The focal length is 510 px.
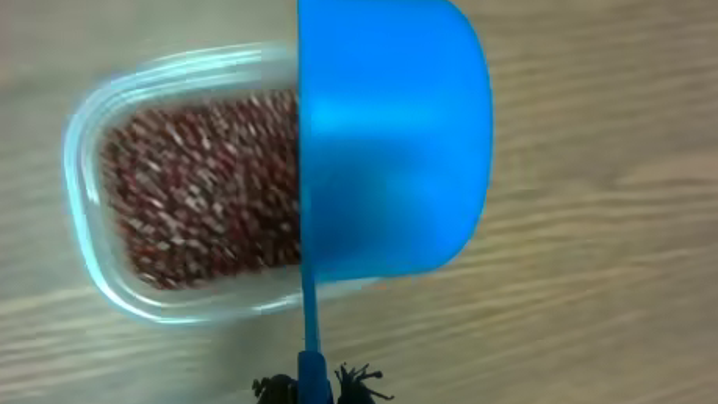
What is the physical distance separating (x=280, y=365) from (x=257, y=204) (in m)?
0.105

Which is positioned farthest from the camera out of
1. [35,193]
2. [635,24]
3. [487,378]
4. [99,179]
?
[635,24]

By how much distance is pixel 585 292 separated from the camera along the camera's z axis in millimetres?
363

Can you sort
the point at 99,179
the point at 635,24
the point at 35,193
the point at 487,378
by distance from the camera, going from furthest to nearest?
1. the point at 635,24
2. the point at 487,378
3. the point at 35,193
4. the point at 99,179

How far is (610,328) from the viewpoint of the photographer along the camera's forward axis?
0.369 metres

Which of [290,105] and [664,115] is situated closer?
[290,105]

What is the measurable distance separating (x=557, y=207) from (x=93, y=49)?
1.015 ft

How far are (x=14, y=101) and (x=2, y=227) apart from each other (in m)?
0.070

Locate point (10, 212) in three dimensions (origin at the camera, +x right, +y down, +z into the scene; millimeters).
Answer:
(-192, 5, 267)

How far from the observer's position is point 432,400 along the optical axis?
333 mm

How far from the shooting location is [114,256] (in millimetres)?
225

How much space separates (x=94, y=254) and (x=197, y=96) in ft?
0.286

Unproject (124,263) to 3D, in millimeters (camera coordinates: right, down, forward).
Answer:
(-108, 29, 228)

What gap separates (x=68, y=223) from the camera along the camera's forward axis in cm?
27.5

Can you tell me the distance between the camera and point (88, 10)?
27.8 centimetres

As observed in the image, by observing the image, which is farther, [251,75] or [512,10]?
[512,10]

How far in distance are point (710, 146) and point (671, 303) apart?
12.0cm

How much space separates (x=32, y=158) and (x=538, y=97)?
31.7 cm

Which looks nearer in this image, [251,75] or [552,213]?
[251,75]

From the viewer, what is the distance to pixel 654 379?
0.379 meters

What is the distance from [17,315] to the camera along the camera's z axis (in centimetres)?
26.7

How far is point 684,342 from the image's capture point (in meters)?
0.386

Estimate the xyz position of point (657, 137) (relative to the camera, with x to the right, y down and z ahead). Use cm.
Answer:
(21.6, -4.7, 37.9)
